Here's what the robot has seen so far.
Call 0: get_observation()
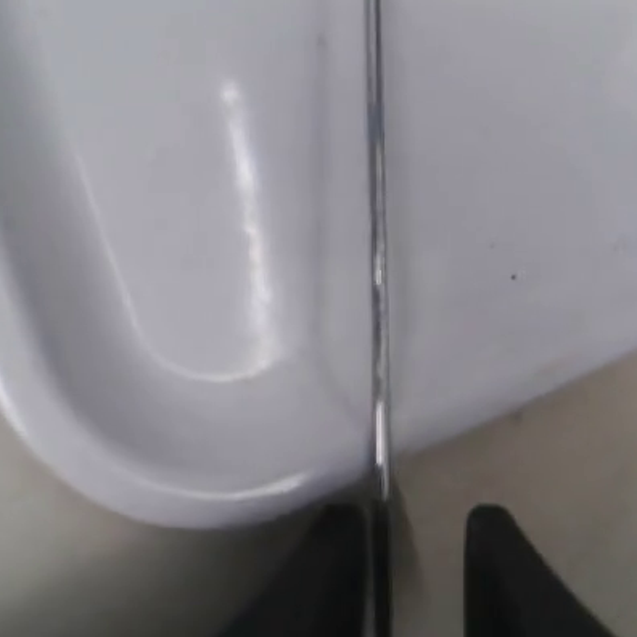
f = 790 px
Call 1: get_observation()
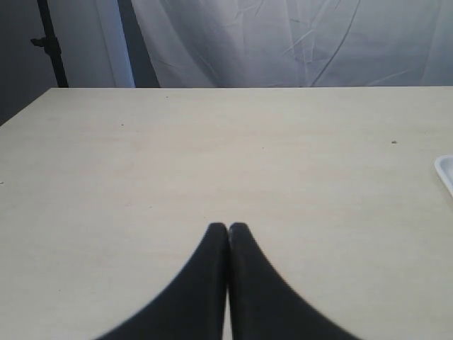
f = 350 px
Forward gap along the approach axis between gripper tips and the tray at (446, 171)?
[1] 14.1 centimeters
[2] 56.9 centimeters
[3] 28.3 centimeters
[3]
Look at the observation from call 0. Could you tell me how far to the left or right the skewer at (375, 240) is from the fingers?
Left by 0.7 centimeters.
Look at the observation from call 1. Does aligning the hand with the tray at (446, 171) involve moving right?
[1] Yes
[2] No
[1]
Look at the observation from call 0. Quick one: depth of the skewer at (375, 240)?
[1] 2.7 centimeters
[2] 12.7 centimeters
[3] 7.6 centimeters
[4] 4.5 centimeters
[2]
